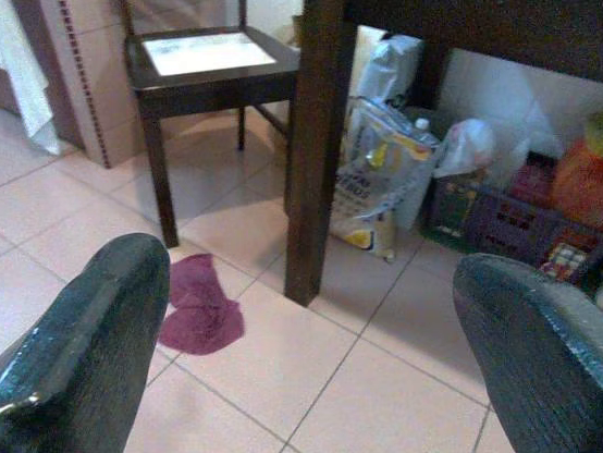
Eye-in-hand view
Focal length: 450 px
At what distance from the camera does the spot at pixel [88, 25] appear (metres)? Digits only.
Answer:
1.100
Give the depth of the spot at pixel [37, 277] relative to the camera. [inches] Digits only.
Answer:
39.2
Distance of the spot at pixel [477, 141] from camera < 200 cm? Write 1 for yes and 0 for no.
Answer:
1
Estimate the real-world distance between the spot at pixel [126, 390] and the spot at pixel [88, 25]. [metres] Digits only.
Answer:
1.265
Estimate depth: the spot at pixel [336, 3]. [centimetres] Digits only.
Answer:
58.8
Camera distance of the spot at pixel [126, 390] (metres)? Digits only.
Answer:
0.075
